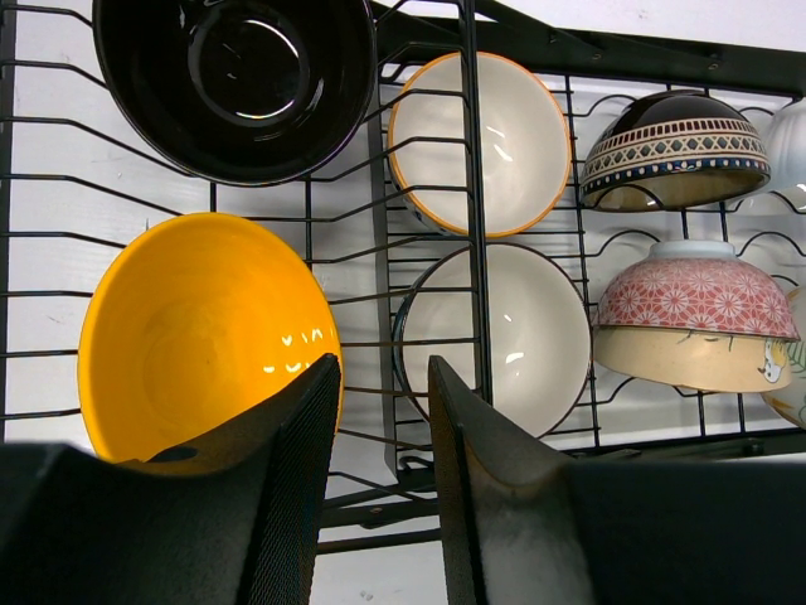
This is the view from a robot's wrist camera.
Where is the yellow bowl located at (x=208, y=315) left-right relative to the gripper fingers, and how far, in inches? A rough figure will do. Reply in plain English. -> Lining my fingers up with the yellow bowl located at (x=208, y=315) takes a sideways move of 3 inches to the left.
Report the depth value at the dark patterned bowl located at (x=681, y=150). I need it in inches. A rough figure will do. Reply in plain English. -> Measured from the camera, the dark patterned bowl located at (x=681, y=150) is 11 inches away.
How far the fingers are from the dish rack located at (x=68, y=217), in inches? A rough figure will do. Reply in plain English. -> The gap between the jaw tips and the dish rack located at (x=68, y=217) is about 11 inches.
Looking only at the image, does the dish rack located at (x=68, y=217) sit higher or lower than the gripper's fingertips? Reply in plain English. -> In the image, the dish rack located at (x=68, y=217) appears higher than the gripper's fingertips.
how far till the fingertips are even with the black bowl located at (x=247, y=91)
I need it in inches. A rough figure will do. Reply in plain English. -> The remaining forward travel before the fingers are even with the black bowl located at (x=247, y=91) is 6 inches.
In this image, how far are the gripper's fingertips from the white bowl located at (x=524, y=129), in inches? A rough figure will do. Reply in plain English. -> The straight-line distance between the gripper tips and the white bowl located at (x=524, y=129) is 9 inches.
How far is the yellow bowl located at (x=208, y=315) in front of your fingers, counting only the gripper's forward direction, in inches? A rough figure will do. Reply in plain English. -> Along where the gripper points, the separation between its tips and the yellow bowl located at (x=208, y=315) is 2 inches.
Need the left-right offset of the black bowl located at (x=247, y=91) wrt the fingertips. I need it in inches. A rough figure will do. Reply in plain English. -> The side offset from the fingertips to the black bowl located at (x=247, y=91) works out to 3 inches to the left.
